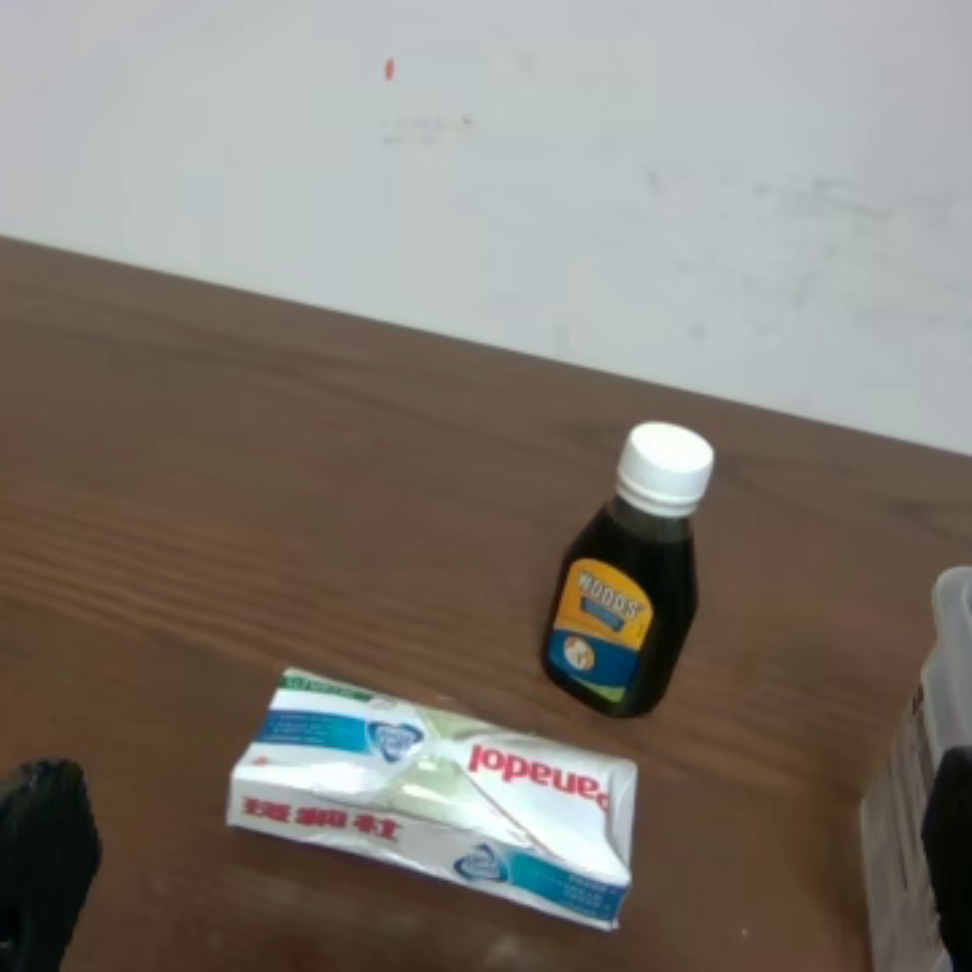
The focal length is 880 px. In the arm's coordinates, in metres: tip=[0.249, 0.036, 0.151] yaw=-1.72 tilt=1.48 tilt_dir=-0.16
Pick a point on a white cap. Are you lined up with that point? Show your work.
White cap: at (660, 473)
Where the gripper would land if it went straight down: below the picture
Gap right in the picture ≈ 0.067 m
Gap up in the picture ≈ 0.187 m
Picture right, in the arm's axes = (cos(yaw), sin(yaw)) = (cos(-1.72), sin(-1.72)) = (-0.149, -0.989)
Picture up, in the arm's axes = (-sin(yaw), cos(yaw)) = (0.989, -0.149)
Move = gap right · picture right + gap up · picture up = 0.067 · (-0.149, -0.989) + 0.187 · (0.989, -0.149) = (0.175, -0.094) m
Goal = tip + move = (0.249, 0.036) + (0.175, -0.094) = (0.424, -0.058) m
Length of the move = √(0.175² + (-0.094)²) = 0.199 m
Lined up (within 0.02 m)? 0.199 ≥ 0.02, so no
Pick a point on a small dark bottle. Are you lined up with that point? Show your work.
Small dark bottle: at (625, 608)
Where the gripper would land if it went straight down: below the picture
Gap right in the picture ≈ 0.070 m
Gap up in the picture ≈ 0.183 m
Picture right, in the arm's axes = (cos(yaw), sin(yaw)) = (cos(-1.72), sin(-1.72)) = (-0.149, -0.989)
Picture up, in the arm's axes = (-sin(yaw), cos(yaw)) = (0.989, -0.149)
Move = gap right · picture right + gap up · picture up = 0.070 · (-0.149, -0.989) + 0.183 · (0.989, -0.149) = (0.171, -0.096) m
Goal = tip + move = (0.249, 0.036) + (0.171, -0.096) = (0.420, -0.060) m
Length of the move = √(0.171² + (-0.096)²) = 0.196 m
Lined up (within 0.02 m)? 0.196 ≥ 0.02, so no
